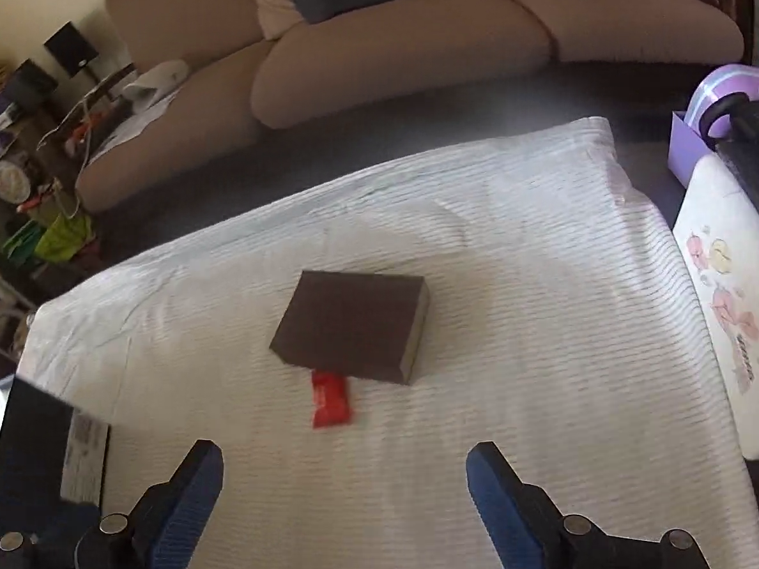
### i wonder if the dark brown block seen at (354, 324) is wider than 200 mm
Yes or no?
no

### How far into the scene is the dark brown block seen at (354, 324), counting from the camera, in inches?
10.1 in

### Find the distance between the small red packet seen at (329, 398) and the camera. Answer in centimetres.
25.8 cm

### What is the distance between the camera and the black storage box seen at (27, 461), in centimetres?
22.5 cm

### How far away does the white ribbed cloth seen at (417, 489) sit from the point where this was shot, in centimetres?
21.2 cm

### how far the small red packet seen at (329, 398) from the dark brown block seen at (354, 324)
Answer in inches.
2.0 in

